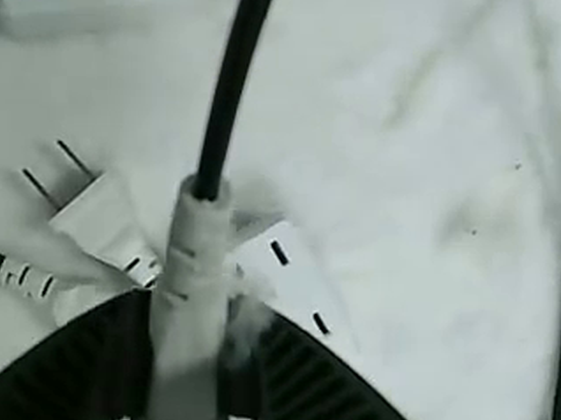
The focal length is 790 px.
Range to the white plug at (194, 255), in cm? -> 11.8 centimetres
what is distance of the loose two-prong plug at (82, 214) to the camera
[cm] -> 20.8 centimetres
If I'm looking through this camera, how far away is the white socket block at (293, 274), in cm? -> 20.8 centimetres
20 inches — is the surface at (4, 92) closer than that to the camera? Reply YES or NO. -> YES
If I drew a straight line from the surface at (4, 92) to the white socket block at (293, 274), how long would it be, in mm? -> 95 millimetres
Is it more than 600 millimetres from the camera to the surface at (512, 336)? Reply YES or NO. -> NO
